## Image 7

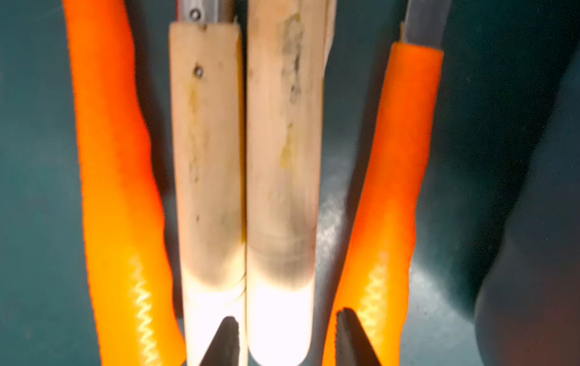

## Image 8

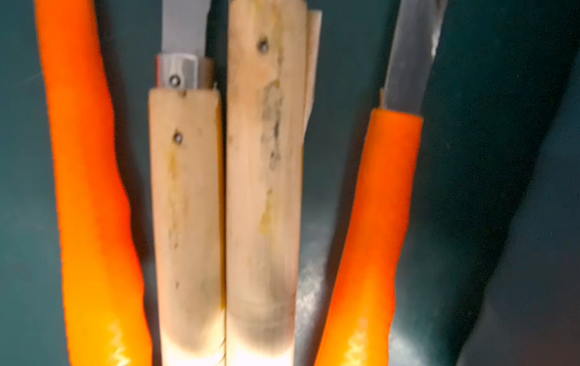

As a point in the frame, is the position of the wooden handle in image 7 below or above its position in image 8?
above
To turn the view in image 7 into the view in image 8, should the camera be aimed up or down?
up
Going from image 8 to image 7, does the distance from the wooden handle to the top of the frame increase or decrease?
decrease
